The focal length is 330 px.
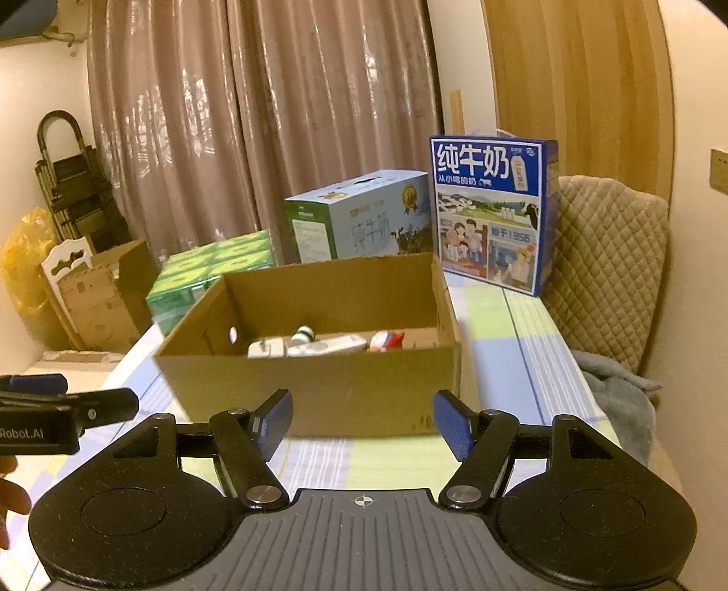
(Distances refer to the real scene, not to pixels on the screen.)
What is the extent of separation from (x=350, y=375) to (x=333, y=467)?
11.5 cm

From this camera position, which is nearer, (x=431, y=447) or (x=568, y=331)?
(x=431, y=447)

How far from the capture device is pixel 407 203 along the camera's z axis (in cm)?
63.2

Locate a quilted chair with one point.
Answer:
(605,272)

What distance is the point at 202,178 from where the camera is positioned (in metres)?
1.473

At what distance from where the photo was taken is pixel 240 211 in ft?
5.196

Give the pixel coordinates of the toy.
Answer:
[386,340]

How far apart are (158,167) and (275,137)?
0.700 m

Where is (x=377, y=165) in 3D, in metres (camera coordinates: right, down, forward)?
(0.060, -0.640, 1.366)

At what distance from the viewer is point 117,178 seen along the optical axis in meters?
1.508

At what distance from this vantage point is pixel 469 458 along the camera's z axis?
69mm

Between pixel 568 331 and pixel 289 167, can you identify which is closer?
pixel 568 331

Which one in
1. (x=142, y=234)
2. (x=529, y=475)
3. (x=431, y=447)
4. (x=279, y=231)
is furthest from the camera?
(x=142, y=234)

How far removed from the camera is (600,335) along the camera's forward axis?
686 millimetres

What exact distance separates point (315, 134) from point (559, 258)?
1206 mm

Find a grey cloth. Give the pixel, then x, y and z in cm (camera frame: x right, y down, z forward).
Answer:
(623,404), at (56.5, 19.6, 56.1)

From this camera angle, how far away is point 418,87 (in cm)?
120.7

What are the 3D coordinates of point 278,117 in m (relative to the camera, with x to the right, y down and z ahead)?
(-0.374, -0.866, 1.283)

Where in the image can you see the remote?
(327, 346)

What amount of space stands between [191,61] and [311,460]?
69.98 inches

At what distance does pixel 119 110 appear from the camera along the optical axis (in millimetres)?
1265
